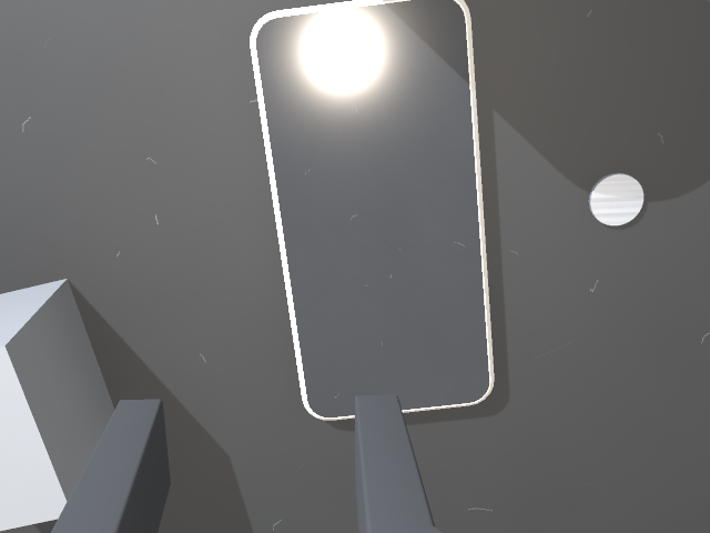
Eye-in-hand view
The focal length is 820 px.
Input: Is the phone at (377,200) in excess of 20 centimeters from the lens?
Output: Yes.
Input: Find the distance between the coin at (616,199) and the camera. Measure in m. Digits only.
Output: 0.280
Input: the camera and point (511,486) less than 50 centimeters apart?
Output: Yes.
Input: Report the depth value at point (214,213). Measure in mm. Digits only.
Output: 280
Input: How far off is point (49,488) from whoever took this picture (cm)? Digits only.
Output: 24.5
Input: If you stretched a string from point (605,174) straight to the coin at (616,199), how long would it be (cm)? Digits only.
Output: 0.9
